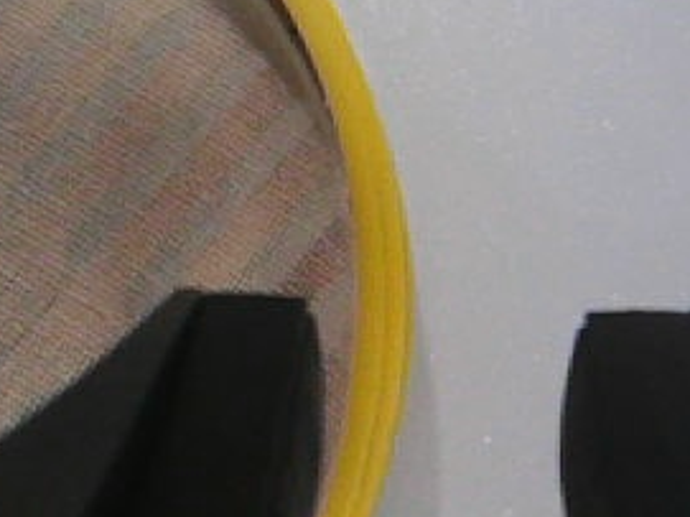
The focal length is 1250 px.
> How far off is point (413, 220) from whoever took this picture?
about 27.8 cm
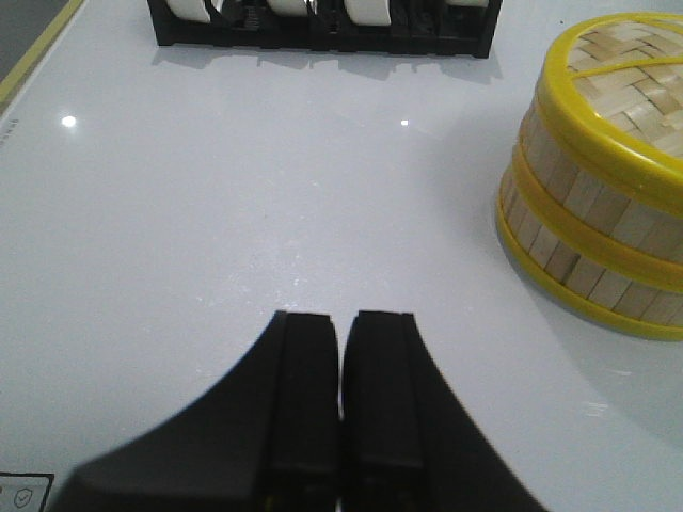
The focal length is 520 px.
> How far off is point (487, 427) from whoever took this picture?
about 33.5 cm
